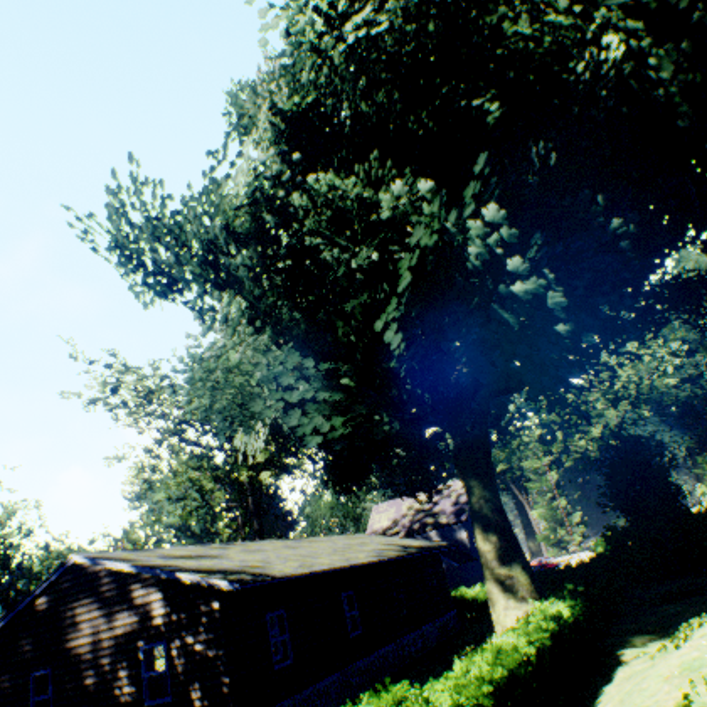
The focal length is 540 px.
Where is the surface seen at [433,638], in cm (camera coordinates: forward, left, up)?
(2691, -409, -1465)

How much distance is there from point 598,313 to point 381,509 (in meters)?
46.7

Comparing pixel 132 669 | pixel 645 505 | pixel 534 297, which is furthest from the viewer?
pixel 645 505

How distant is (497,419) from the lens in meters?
31.2

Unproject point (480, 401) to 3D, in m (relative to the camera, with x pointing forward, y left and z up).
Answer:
(22.85, -5.41, -2.11)

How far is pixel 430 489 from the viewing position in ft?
89.8

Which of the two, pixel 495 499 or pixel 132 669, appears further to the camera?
pixel 495 499

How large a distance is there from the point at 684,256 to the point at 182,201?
82.0 m

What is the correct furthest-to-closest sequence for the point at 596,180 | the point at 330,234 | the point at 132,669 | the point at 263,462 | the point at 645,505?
1. the point at 263,462
2. the point at 645,505
3. the point at 596,180
4. the point at 132,669
5. the point at 330,234

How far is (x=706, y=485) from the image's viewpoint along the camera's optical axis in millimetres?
74663

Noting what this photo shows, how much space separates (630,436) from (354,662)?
70.6 feet

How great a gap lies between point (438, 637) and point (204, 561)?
15865 mm

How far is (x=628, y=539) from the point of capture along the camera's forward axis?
107 feet

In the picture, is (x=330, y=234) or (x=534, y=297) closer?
(x=534, y=297)

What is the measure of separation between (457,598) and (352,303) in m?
25.1

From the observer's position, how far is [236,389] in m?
21.5

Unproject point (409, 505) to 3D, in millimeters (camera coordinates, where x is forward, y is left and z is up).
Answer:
(56665, -6001, -16375)

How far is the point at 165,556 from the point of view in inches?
712

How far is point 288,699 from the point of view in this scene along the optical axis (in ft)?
51.8

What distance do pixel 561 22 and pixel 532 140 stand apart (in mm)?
3703

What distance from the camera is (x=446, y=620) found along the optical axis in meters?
29.5

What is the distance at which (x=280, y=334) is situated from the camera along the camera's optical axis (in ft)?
56.4

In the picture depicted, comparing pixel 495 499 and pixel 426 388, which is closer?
pixel 426 388
